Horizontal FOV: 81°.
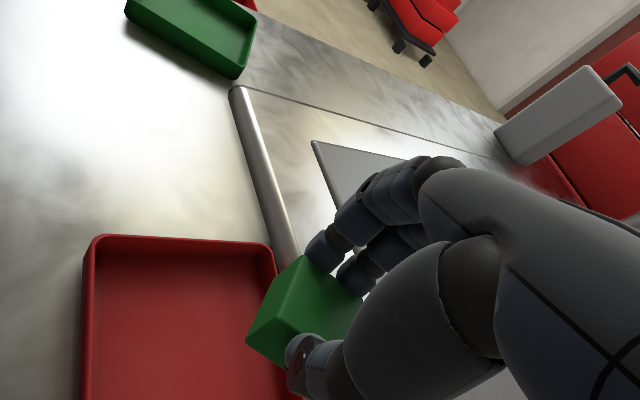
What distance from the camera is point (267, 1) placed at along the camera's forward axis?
280.8 centimetres

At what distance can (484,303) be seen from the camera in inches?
2.54

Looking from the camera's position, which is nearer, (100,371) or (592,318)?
(592,318)

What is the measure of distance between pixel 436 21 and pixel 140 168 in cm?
436.5

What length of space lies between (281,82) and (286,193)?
210 millimetres

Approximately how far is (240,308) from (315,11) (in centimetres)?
347.4

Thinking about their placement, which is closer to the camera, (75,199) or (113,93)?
(75,199)

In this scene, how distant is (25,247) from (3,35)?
0.182 m

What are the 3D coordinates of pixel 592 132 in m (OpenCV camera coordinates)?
(0.935, -0.232, 1.295)

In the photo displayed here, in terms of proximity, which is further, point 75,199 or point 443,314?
point 75,199

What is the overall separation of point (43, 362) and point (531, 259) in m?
0.243

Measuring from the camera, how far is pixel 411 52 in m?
4.506

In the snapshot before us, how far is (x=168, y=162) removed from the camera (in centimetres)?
32.2

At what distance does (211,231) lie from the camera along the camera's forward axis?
311 mm

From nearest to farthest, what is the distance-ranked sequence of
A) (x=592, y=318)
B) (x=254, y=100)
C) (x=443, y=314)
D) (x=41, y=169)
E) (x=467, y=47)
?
(x=592, y=318) → (x=443, y=314) → (x=41, y=169) → (x=254, y=100) → (x=467, y=47)

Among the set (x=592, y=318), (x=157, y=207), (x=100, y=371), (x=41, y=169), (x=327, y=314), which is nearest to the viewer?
(x=592, y=318)

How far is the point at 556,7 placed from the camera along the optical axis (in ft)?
16.859

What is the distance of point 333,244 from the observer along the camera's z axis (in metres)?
0.162

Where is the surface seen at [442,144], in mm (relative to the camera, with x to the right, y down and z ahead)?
(228, -103, 704)

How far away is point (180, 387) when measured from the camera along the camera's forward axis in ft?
0.763

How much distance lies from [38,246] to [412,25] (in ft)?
14.257

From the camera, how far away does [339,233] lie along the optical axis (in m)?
0.161

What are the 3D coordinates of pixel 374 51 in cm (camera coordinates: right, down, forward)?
(53.3, -145.2, 369.3)
